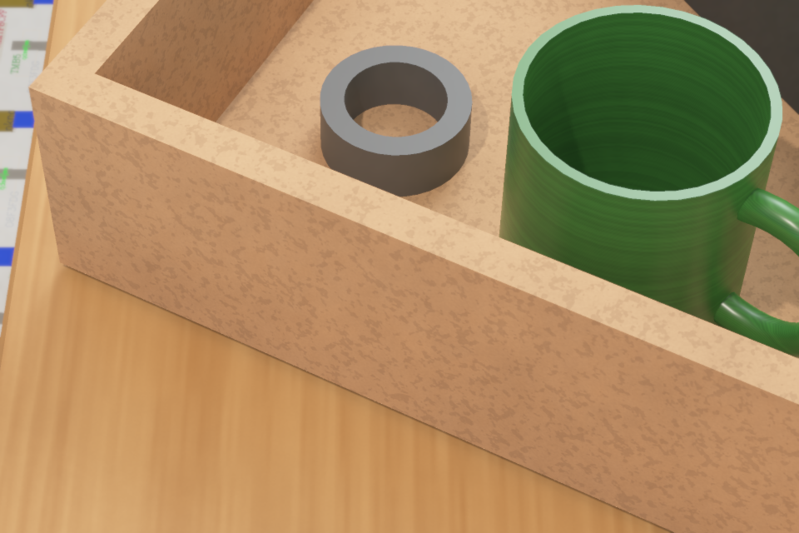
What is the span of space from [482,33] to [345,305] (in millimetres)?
153

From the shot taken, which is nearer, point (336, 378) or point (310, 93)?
point (336, 378)

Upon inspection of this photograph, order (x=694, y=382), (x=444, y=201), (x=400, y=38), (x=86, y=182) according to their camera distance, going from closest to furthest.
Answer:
1. (x=694, y=382)
2. (x=86, y=182)
3. (x=444, y=201)
4. (x=400, y=38)

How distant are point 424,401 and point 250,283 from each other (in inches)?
2.31

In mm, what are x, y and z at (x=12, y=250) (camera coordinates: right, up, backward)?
(-337, 14, -1731)

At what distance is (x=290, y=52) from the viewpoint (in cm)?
65.1

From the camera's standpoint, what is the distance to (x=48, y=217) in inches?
24.06

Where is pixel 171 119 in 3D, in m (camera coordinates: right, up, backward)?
(-0.061, 0.039, -0.532)

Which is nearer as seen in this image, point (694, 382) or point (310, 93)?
point (694, 382)

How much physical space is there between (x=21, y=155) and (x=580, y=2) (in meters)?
1.204

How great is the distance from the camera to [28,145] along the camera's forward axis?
1810 millimetres

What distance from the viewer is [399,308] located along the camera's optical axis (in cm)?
52.8

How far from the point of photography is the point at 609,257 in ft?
1.731

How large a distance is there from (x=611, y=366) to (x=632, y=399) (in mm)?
12

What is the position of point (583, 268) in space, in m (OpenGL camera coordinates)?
(0.050, -0.001, -0.535)

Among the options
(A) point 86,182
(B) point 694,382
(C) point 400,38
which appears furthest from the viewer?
(C) point 400,38

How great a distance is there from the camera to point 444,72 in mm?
619

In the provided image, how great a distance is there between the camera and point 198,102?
24.11 inches

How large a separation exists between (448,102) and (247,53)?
2.72 inches

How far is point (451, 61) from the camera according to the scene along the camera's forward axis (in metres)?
0.649

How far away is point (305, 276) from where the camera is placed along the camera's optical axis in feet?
1.767

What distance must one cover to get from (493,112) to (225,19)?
92 millimetres
